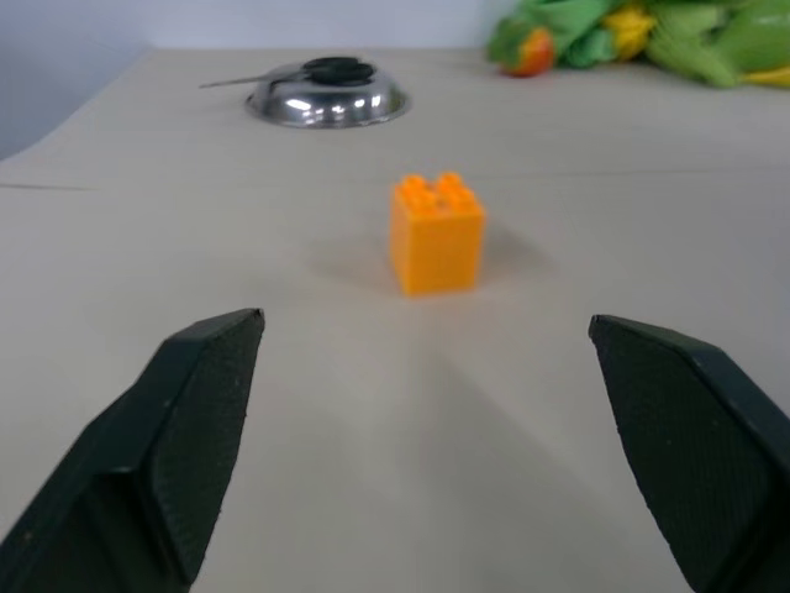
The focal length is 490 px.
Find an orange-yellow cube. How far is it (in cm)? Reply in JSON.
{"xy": [437, 219], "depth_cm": 20.0}
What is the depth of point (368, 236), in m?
0.255
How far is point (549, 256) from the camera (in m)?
0.249
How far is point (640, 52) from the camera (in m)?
0.577
